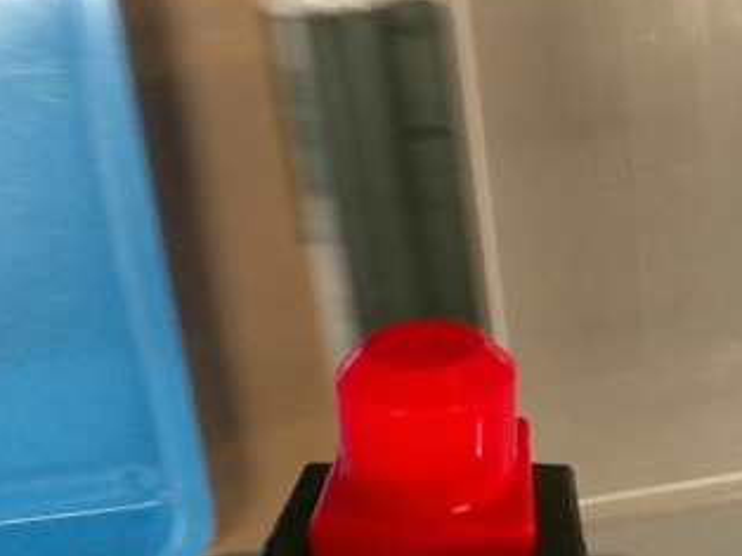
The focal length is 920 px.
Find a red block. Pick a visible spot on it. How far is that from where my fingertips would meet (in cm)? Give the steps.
Where the fingertips would meet: pixel (434, 553), depth ≈ 16.4 cm
Red block: pixel (424, 526), depth ≈ 12.6 cm
Forward = object depth - fingertip depth = 12.6 - 16.4 = -3.8 cm
Right of the fingertips ≈ 0.1 cm
Down from the fingertips ≈ -1.8 cm
Straight-line distance = √(forward² + right² + down²) = √((-3.8)² + 0.1² + (-1.8)²) = 4.2 cm
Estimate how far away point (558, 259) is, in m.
0.395
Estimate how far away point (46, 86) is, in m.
0.354
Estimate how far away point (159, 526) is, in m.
0.393
